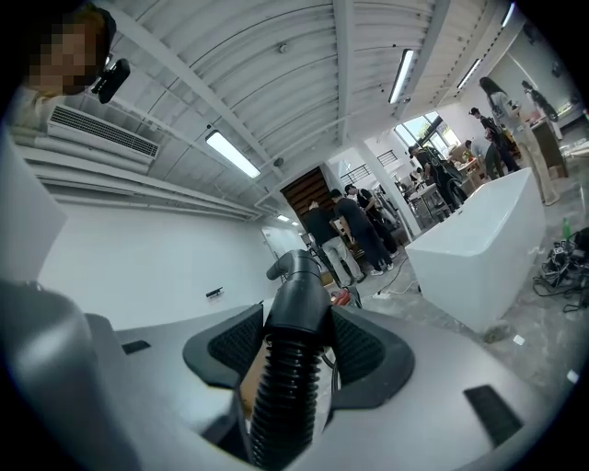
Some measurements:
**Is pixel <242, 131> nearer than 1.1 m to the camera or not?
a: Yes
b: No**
b: No

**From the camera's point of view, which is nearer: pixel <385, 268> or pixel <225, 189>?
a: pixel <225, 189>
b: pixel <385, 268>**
b: pixel <385, 268>

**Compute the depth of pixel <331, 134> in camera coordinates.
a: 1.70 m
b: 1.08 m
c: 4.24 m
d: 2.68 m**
d: 2.68 m

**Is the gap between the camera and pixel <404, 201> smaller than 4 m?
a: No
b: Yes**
b: Yes

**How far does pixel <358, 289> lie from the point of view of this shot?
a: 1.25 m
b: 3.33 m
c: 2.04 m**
c: 2.04 m

